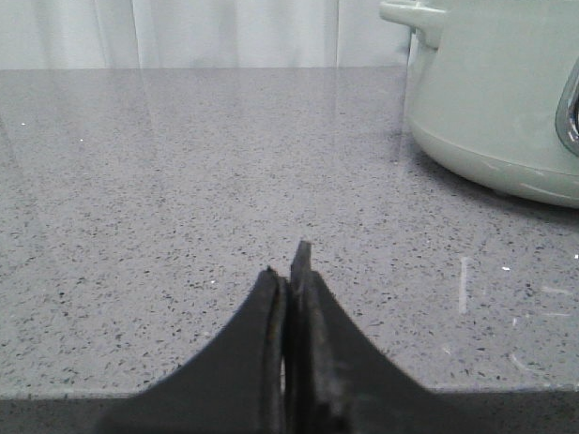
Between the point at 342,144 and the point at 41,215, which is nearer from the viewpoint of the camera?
the point at 41,215

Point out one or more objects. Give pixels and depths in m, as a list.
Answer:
- pot [505,98]: 0.278 m

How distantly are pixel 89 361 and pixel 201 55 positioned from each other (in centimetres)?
63.2

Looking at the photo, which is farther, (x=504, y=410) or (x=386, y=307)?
(x=386, y=307)

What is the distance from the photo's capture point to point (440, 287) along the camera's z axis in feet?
0.782

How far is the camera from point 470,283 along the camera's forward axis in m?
0.241

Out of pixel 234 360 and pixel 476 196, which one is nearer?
pixel 234 360

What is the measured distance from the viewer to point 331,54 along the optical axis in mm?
738

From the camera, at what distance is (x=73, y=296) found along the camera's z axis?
241 mm

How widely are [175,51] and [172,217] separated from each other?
51.4 cm

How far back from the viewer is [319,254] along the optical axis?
26.8 centimetres

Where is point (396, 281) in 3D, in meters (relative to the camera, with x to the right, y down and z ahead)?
(0.056, 0.034, 0.243)

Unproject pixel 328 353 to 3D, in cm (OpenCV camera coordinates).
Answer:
(0.7, 2.3, 7.8)

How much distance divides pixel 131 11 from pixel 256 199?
1.734 ft

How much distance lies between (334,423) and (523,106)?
0.864 feet

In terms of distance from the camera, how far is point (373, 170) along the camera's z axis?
37.3 centimetres

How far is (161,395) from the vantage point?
2.48 inches

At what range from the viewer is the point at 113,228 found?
0.301m
